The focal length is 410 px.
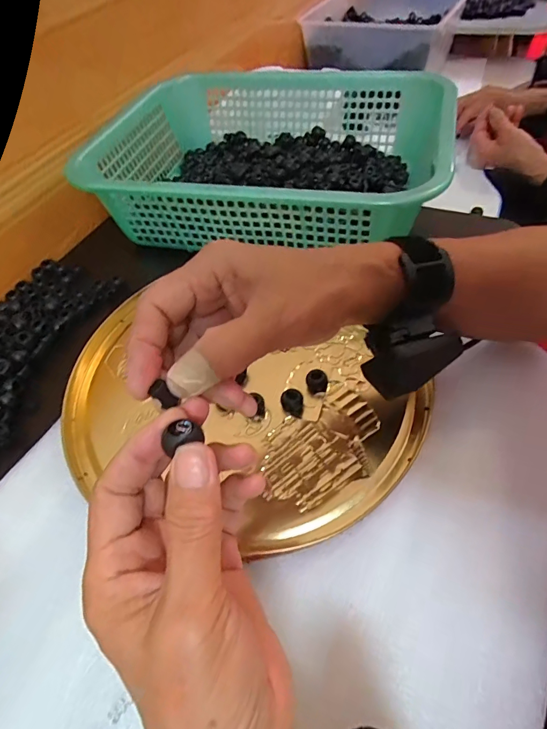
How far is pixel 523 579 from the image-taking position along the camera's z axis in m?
0.252

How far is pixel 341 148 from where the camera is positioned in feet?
1.864

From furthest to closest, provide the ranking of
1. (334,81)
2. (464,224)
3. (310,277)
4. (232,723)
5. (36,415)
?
(334,81) > (464,224) > (36,415) > (310,277) > (232,723)

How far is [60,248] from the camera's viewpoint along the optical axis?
20.70 inches

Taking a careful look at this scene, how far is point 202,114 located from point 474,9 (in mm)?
1150

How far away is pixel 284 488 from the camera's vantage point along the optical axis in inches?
11.17

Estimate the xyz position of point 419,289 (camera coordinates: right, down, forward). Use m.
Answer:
(0.086, -0.044, 0.239)

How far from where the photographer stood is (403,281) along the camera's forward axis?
233 mm

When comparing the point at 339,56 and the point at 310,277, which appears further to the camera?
the point at 339,56

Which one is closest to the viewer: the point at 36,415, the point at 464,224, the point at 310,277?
the point at 310,277

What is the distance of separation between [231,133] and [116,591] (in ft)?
2.040

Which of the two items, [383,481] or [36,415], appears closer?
[383,481]

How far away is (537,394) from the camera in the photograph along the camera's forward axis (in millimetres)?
333

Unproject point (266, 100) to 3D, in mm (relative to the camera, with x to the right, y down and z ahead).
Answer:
(-10, -374, 575)

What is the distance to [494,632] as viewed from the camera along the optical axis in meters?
0.238

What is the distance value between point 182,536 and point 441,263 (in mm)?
200

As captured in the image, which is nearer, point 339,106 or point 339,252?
point 339,252

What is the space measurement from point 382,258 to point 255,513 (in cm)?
18.3

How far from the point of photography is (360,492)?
0.910 ft

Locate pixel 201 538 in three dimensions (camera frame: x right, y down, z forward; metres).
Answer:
(-0.027, 0.066, 0.153)

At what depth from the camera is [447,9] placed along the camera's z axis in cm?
109.7

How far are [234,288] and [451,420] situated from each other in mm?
211

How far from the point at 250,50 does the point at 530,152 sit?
2.430 feet
